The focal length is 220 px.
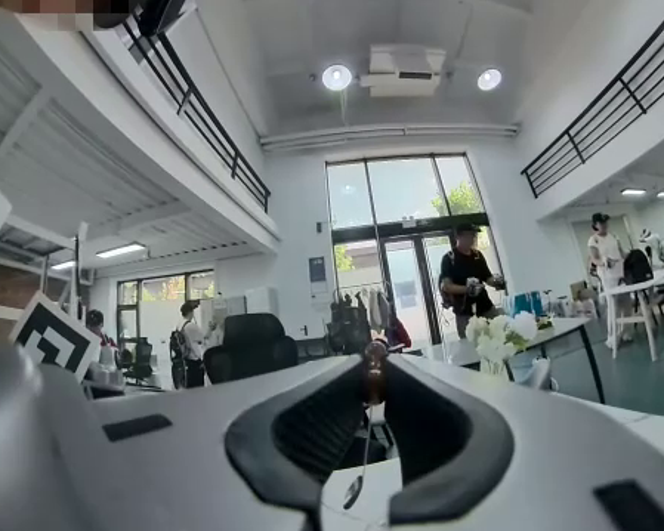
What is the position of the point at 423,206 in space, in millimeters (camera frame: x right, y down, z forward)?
(1875, -1227, 4229)

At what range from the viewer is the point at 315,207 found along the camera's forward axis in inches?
170.82

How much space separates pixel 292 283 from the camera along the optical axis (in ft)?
13.326

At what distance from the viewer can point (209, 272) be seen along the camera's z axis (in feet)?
14.778

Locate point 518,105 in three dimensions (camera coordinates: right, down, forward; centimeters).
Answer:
(403.7, -361.3, 317.4)

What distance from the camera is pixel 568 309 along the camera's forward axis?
2611 mm

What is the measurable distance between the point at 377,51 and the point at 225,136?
2830 millimetres

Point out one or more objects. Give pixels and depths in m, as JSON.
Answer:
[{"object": "metal spoon", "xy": [364, 444], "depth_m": 0.898}]

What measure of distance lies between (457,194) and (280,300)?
166.16 inches

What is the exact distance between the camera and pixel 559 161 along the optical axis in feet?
8.417

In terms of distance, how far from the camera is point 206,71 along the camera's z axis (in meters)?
2.428

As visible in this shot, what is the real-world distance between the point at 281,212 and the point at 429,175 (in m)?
3.276

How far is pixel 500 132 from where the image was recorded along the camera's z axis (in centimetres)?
372.0

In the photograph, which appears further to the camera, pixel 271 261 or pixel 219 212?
pixel 271 261

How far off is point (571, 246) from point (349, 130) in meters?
5.514

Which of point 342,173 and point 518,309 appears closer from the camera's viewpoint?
point 518,309

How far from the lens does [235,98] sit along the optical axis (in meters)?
3.322
